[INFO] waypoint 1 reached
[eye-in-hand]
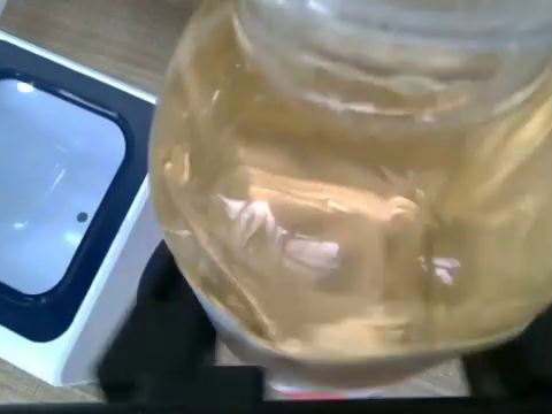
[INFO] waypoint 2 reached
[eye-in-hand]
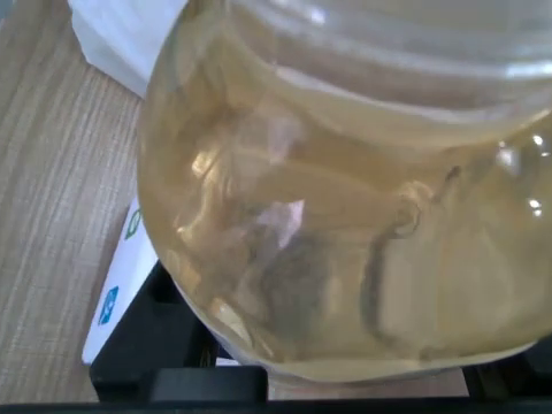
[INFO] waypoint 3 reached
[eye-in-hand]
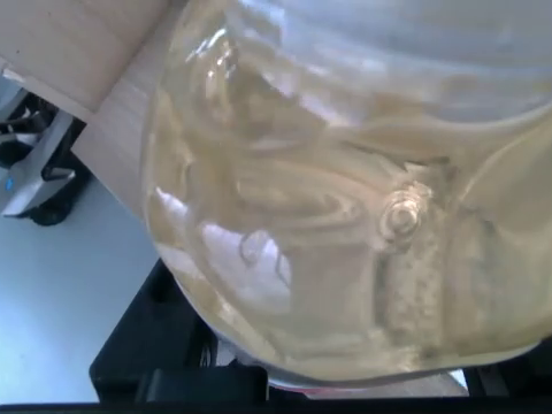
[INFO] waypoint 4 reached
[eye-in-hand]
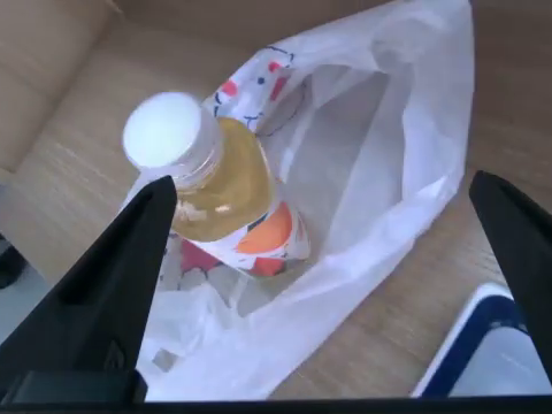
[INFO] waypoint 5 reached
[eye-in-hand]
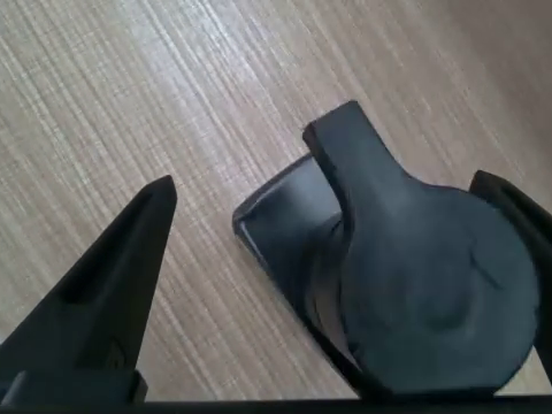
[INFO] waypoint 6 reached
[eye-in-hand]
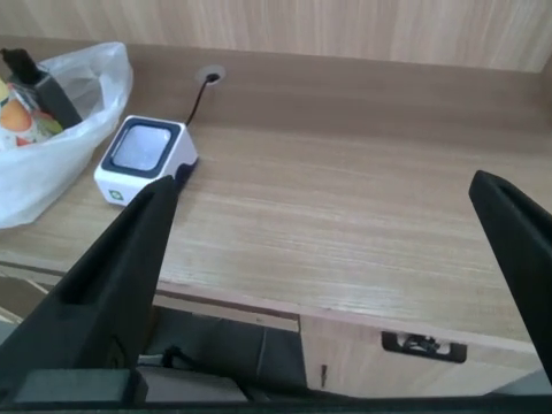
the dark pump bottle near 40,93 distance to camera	543 mm
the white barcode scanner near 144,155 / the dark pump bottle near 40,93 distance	203 mm
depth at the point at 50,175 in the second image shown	191 mm
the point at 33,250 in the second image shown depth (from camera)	175 mm
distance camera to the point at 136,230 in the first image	121 mm
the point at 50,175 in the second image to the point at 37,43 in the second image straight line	84 mm
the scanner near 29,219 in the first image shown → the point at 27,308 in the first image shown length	27 mm
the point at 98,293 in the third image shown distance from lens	1335 mm
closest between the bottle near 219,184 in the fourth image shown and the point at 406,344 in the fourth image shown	the bottle near 219,184 in the fourth image shown
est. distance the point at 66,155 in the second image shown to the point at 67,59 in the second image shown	65 mm
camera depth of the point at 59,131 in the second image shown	203 mm
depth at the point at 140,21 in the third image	551 mm
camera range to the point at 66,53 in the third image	521 mm
